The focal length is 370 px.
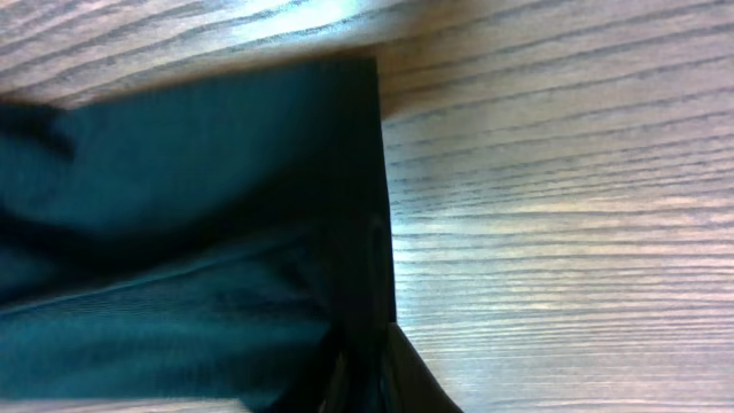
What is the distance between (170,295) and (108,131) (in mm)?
102

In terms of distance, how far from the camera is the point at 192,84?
14.9 cm

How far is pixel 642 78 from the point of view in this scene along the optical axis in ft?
0.440

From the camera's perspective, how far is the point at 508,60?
0.442 ft

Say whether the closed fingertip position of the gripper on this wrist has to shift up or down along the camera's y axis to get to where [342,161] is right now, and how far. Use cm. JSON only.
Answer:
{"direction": "up", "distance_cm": 5.4}

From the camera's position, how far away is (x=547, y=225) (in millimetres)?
174

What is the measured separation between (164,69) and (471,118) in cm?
12.4

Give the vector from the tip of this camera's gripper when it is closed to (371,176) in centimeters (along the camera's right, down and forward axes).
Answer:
(0.3, -4.8, 7.0)

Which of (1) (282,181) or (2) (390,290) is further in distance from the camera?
(2) (390,290)

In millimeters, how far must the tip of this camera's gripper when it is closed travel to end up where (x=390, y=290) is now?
111

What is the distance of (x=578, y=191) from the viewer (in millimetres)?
162

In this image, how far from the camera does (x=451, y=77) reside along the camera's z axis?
0.140m

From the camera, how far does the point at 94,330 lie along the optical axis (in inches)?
9.61

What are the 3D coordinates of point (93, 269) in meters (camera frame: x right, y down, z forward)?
(-0.156, 0.037, 0.212)

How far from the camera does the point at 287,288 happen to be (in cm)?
20.8

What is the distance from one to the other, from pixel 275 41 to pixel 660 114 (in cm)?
14.8

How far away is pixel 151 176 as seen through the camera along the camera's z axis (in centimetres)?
17.5

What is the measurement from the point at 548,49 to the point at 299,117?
9.7cm

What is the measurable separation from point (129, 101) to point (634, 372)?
31.5cm

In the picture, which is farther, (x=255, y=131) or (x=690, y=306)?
(x=690, y=306)

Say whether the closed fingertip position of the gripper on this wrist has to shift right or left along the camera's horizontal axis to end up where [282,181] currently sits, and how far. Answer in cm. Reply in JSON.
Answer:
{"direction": "left", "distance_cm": 3.7}

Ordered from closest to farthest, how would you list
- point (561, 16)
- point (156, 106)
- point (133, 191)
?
point (561, 16) → point (156, 106) → point (133, 191)

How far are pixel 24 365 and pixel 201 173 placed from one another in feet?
0.799

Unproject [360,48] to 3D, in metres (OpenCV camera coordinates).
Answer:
(-0.001, -0.058, 0.137)

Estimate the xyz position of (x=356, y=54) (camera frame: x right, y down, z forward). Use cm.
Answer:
(-0.3, -5.6, 13.8)

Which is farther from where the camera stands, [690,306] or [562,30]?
[690,306]

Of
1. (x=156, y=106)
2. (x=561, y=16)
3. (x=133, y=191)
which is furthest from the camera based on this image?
(x=133, y=191)
